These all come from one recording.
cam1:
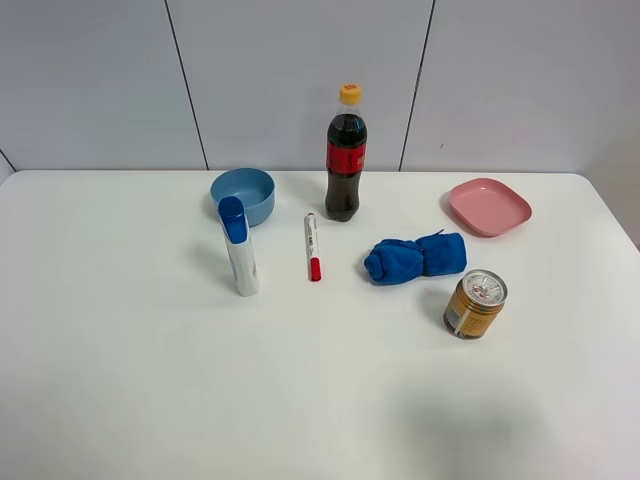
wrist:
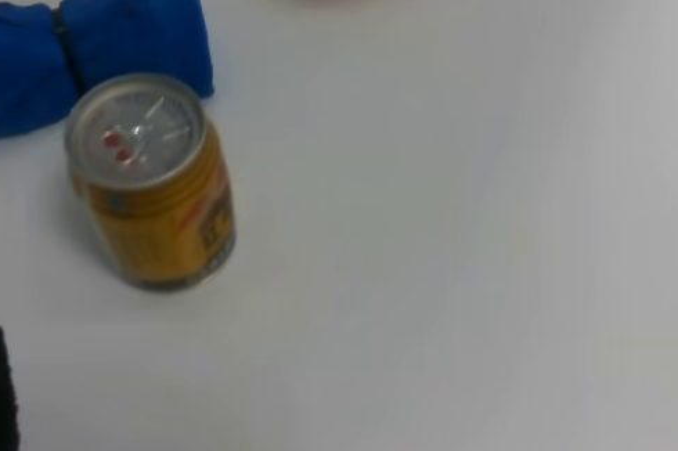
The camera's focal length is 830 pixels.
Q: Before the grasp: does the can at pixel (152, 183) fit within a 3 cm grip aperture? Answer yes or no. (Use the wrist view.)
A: no
